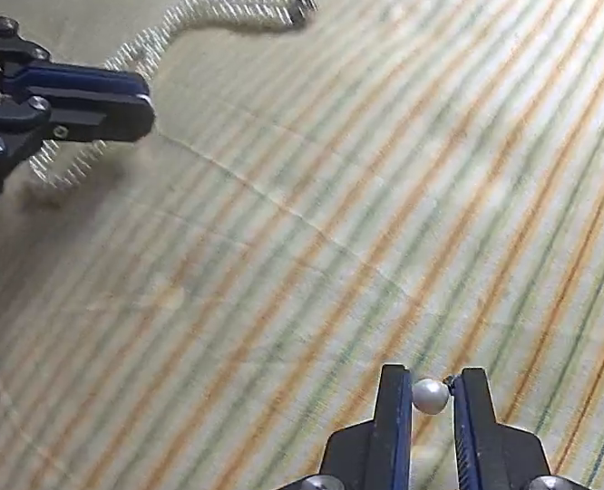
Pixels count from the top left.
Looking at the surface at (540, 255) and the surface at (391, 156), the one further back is the surface at (391, 156).
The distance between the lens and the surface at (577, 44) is 20.1 cm.
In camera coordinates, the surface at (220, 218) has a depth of 19.6 cm.
